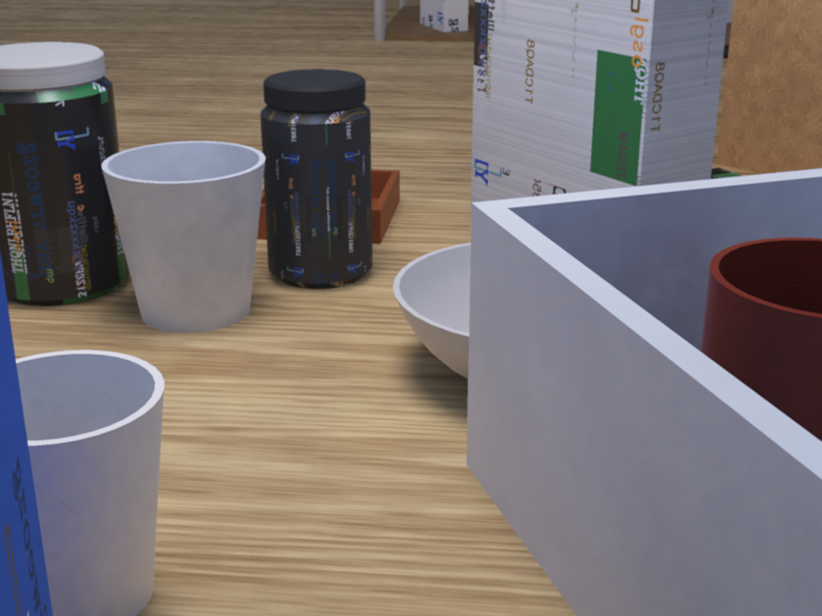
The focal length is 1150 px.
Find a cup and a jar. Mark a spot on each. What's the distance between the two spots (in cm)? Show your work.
Cup: pixel (189, 229), depth ≈ 60.5 cm
Jar: pixel (317, 177), depth ≈ 66.6 cm
Offset in the image plane ≈ 7.2 cm
Depth offset = 66.6 - 60.5 = 6.1 cm
Distance = √(offset in the image plane² + depth offset²) = √(7.2² + 6.1²) = 9.4 cm
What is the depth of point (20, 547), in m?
0.28
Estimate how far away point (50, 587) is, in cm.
38.2
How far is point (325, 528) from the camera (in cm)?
45.6
